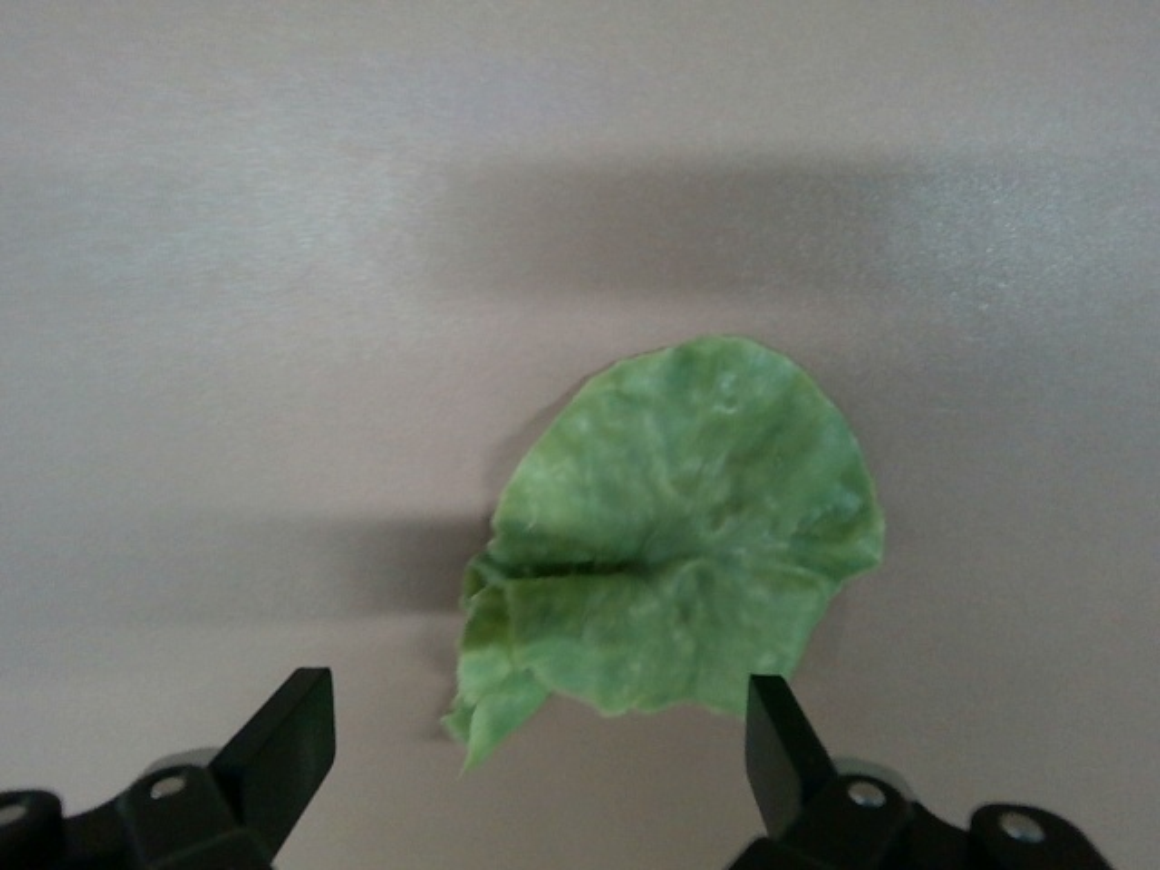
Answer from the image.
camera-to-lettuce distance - 21 centimeters
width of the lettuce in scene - 12 centimeters
